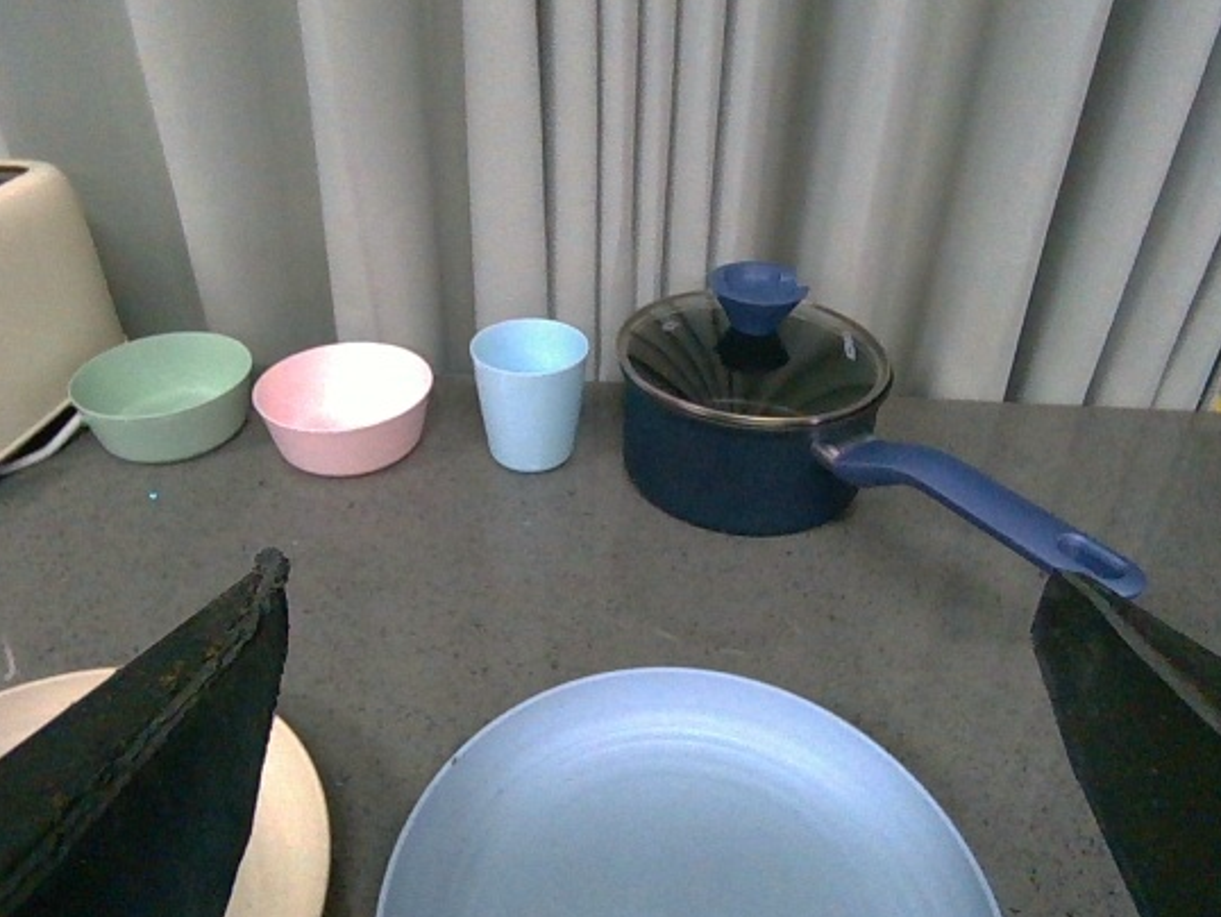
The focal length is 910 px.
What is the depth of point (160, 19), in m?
0.580
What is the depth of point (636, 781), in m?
0.390
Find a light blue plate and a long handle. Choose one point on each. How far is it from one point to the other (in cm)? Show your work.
Light blue plate: at (681, 813), depth ≈ 37.9 cm
Long handle: at (977, 500), depth ≈ 42.4 cm
Gap across the image ≈ 19.2 cm
Depth gap = 42.4 - 37.9 = 4.5 cm
Straight-line distance = sqrt(gap across the image^2 + depth gap^2) = sqrt(19.2^2 + 4.5^2) = 19.7 cm
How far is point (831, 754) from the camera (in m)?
0.390
